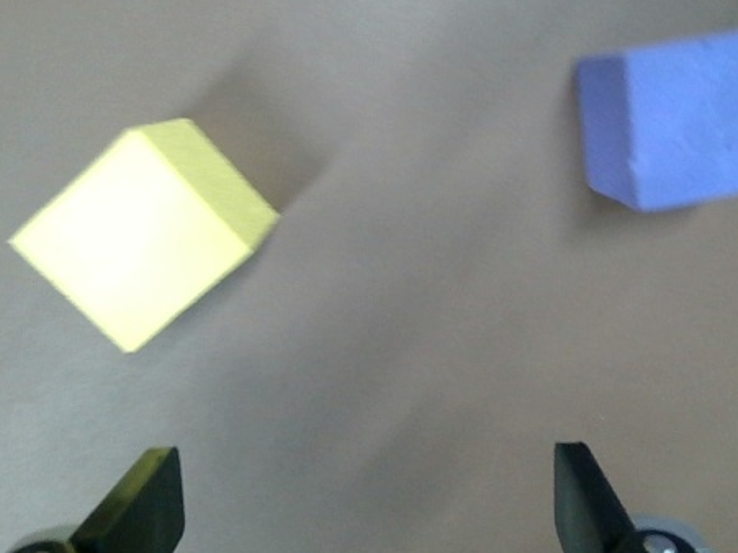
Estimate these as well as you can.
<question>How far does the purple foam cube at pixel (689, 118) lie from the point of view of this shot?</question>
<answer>9.1 inches</answer>
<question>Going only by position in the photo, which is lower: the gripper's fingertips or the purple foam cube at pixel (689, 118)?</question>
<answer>the gripper's fingertips</answer>
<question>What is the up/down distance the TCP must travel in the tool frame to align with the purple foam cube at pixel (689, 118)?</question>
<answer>up 3.5 inches</answer>
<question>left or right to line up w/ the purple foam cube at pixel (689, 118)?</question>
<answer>right</answer>
